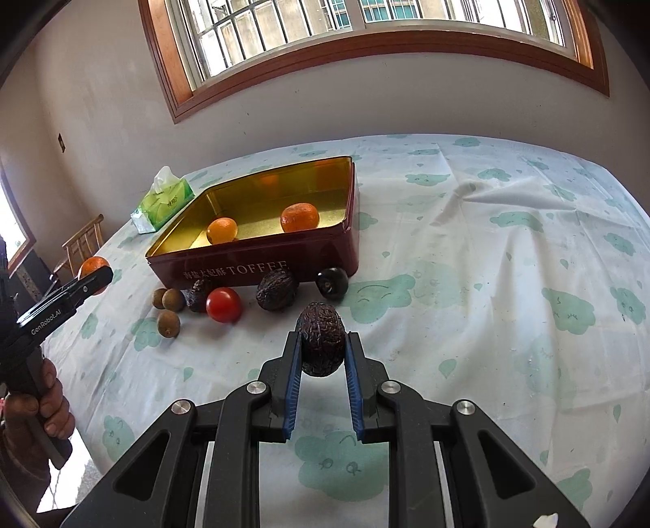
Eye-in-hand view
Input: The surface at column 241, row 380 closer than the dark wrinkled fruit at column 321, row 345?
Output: no
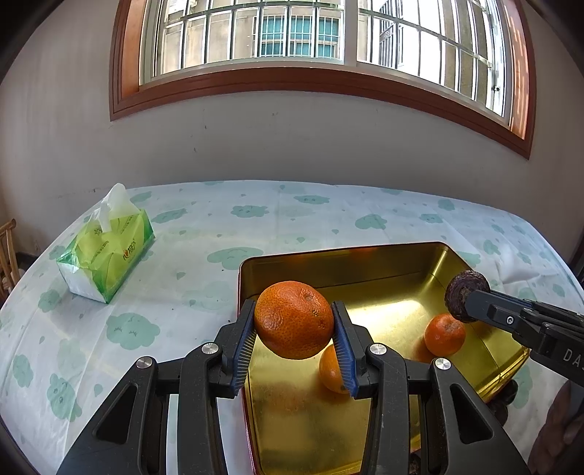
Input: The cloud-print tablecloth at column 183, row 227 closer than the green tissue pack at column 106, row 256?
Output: no
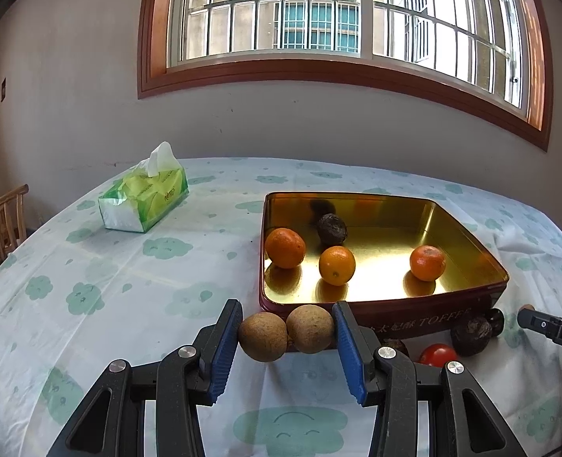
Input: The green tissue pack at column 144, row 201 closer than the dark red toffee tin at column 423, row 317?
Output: no
